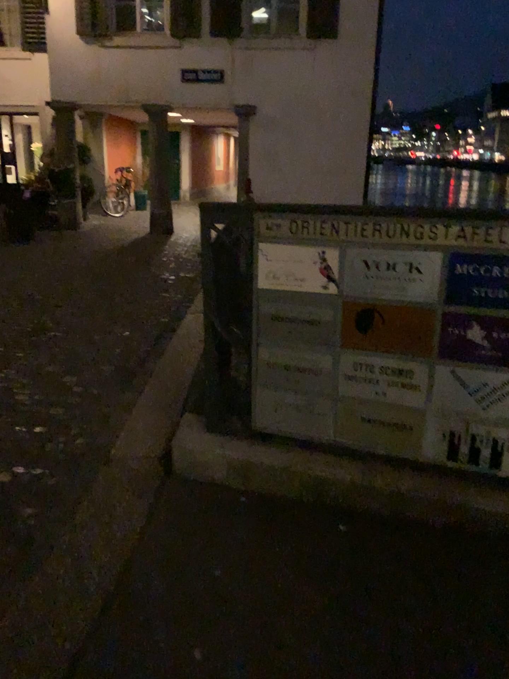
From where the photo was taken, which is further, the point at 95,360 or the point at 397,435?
the point at 95,360

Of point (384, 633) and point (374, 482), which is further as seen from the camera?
point (374, 482)

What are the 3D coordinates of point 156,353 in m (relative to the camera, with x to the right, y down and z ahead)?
(-0.76, 0.16, 4.40)

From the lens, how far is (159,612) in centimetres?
174

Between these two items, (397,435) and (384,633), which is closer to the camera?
(384,633)

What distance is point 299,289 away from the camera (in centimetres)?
216

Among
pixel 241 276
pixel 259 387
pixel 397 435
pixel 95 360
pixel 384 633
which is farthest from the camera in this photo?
pixel 95 360

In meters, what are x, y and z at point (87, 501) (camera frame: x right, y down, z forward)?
(-0.70, 0.71, 2.37)

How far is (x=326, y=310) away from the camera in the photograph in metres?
2.14

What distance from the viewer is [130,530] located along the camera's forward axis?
2186 mm

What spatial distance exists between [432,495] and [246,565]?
2.41 ft

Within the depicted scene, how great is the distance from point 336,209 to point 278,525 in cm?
121

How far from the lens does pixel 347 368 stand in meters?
2.17

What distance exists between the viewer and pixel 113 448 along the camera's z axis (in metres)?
2.80

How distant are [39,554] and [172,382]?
1672mm

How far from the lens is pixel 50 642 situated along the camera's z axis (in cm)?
164

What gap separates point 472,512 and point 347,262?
102cm

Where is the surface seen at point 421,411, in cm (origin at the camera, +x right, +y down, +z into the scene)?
(63, 29, 209)

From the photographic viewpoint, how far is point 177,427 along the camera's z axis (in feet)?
8.84

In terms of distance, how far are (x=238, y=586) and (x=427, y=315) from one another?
44.1 inches

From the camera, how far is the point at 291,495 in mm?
2273

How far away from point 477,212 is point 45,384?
9.35 feet

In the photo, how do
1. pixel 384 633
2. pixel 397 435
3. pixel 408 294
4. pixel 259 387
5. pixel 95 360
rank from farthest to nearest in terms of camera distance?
pixel 95 360, pixel 259 387, pixel 397 435, pixel 408 294, pixel 384 633
